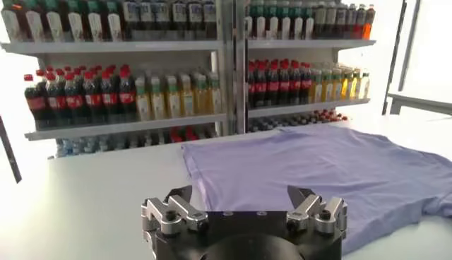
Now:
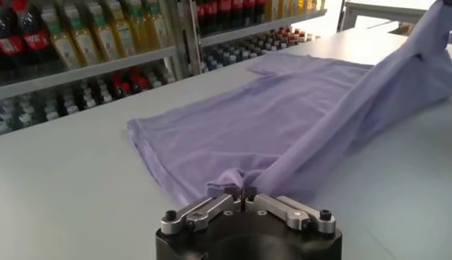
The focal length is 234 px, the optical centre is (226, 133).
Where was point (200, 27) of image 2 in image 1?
[249, 101]
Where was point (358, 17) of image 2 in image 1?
[402, 107]
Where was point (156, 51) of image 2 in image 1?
[210, 115]
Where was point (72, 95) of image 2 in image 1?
[136, 142]
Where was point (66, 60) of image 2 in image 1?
[141, 114]
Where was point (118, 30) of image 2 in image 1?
[184, 96]
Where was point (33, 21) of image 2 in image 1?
[129, 84]
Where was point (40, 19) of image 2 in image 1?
[133, 84]
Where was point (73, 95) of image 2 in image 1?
[138, 141]
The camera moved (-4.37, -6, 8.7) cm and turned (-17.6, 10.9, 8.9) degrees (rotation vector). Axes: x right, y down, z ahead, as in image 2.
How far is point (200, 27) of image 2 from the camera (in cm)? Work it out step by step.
In image 1: (249, 101)
Lens distortion: small
With the camera's turn undone = (249, 101) rotated by (17.6, -10.9, -8.9) degrees = (192, 22)
Parallax in x = 192 − 200 = -8 px, too small to triangulate
Depth by eye ≈ 106.0 cm
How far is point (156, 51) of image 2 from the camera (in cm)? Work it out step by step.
In image 1: (210, 115)
Lens distortion: small
With the camera's turn undone = (210, 115) rotated by (17.6, -10.9, -8.9) degrees = (152, 43)
Parallax in y = 43 − 51 = -8 px, too small to triangulate
Depth by eye ≈ 98.3 cm
